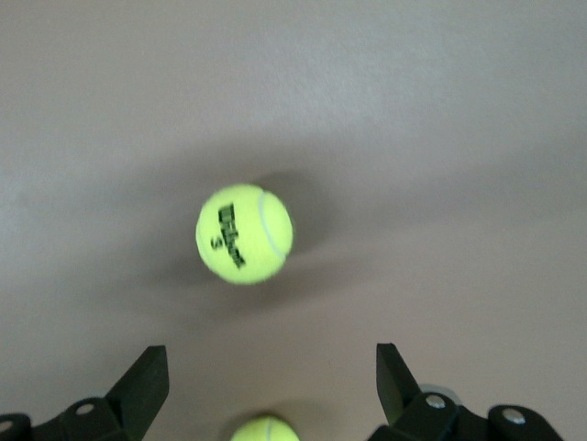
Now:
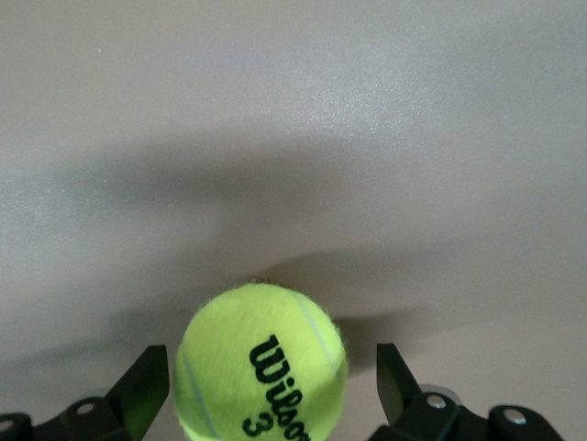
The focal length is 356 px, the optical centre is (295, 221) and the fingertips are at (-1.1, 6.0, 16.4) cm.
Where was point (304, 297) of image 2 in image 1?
[269, 189]
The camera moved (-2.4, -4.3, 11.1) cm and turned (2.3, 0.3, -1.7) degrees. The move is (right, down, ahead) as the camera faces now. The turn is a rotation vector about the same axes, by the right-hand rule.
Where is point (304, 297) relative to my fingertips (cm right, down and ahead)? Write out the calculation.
Same point in image 1: (269, 189)
Lens distortion: small
With the camera's turn undone = (269, 189) rotated by (-2.3, -0.3, 1.7) degrees = (268, 203)
Disparity in y = 203 - 297 = -94 px
Pixels from centre = 203 - 221 = -18 px
Depth = (focal length * move down - pixels from centre * move ahead) / disparity = (356 * (-4.3) - (-18) * 11.1) / (-94) = (-1530.8 - (-199.8)) / (-94) = -1331 / (-94) = 14.2 cm
Right of the camera = (x - centre x) * depth / focal length = (304 - 295) * 14.2 / 356 = 0.4 cm
Down from the camera = (y - centre y) * depth / focal length = (297 - 221) * 14.2 / 356 = 3.0 cm
Offset = (right, down, depth) - fingertips = (0.4, 3.0, 14.2) - (-1.1, 6.0, 16.4) = (1.5, -3.0, -2.2) cm
Between the fingers? no
